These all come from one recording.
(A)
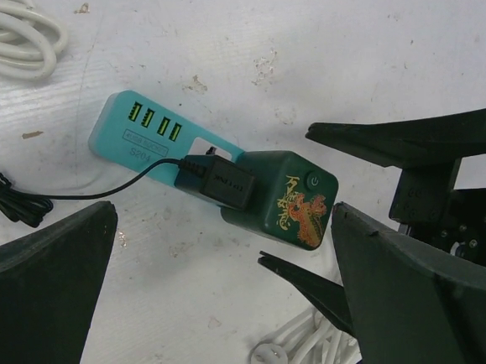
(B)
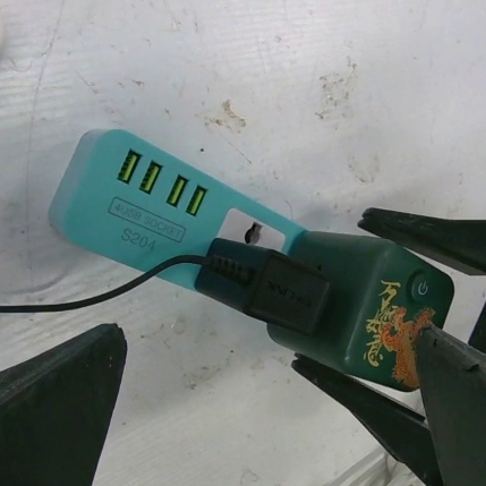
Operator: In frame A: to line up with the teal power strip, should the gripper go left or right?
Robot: Left.
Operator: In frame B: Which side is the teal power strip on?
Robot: Left.
